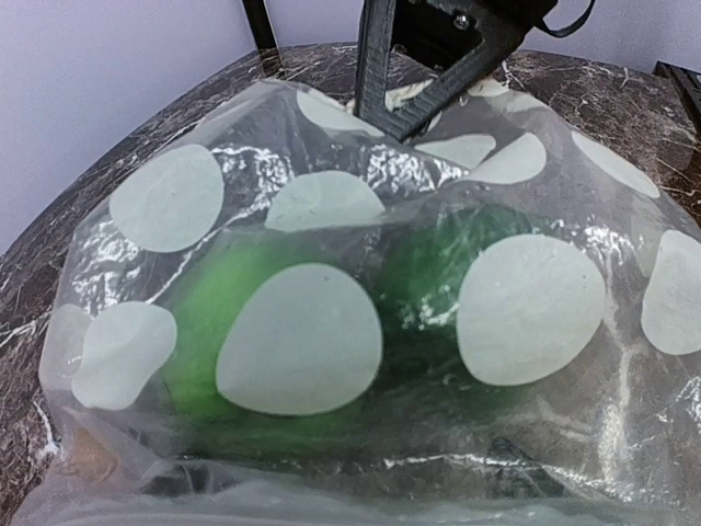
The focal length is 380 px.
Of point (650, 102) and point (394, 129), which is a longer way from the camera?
point (650, 102)
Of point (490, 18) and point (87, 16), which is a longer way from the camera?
point (87, 16)
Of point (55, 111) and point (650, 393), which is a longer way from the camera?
point (55, 111)
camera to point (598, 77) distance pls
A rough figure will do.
334 millimeters
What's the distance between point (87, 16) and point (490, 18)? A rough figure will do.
567 millimeters
